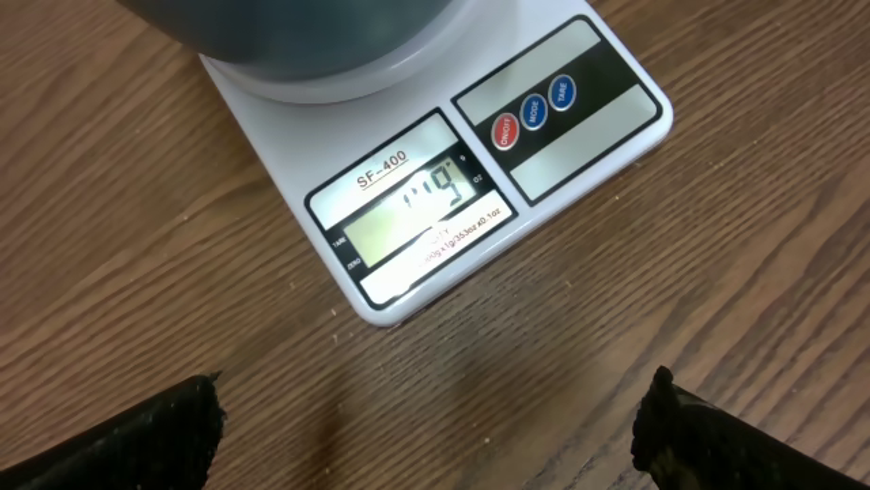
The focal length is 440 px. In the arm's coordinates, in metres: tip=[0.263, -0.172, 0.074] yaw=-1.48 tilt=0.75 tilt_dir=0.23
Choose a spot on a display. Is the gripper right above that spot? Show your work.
Display: at (422, 204)
Going straight down, the gripper lands at: (460, 390)
Offset right in the picture ≈ -0.013 m
Offset up in the picture ≈ 0.070 m
Picture right, in the arm's axes = (cos(yaw), sin(yaw)) = (cos(-1.48), sin(-1.48)) = (0.091, -0.996)
Picture up, in the arm's axes = (-sin(yaw), cos(yaw)) = (0.996, 0.091)
Move = offset right × picture right + offset up × picture up = -0.013 × (0.091, -0.996) + 0.070 × (0.996, 0.091) = (0.069, 0.019) m
Goal = tip + move = (0.263, -0.172) + (0.069, 0.019) = (0.332, -0.153) m
Length of the move = √(0.069² + 0.019²) = 0.072 m
Lined up (within 0.02 m)? 0.072 ≥ 0.02, so no
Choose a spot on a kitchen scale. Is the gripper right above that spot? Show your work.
Kitchen scale: at (585, 155)
Going straight down, the gripper lands at: (460, 390)
Offset right in the picture ≈ 0.052 m
Offset up in the picture ≈ 0.090 m
Picture right, in the arm's axes = (cos(yaw), sin(yaw)) = (cos(-1.48), sin(-1.48)) = (0.091, -0.996)
Picture up, in the arm's axes = (-sin(yaw), cos(yaw)) = (0.996, 0.091)
Move = offset right × picture right + offset up × picture up = 0.052 × (0.091, -0.996) + 0.090 × (0.996, 0.091) = (0.094, -0.044) m
Goal = tip + move = (0.263, -0.172) + (0.094, -0.044) = (0.357, -0.216) m
Length of the move = √(0.094² + (-0.044)²) = 0.104 m
Lined up (within 0.02 m)? 0.104 ≥ 0.02, so no
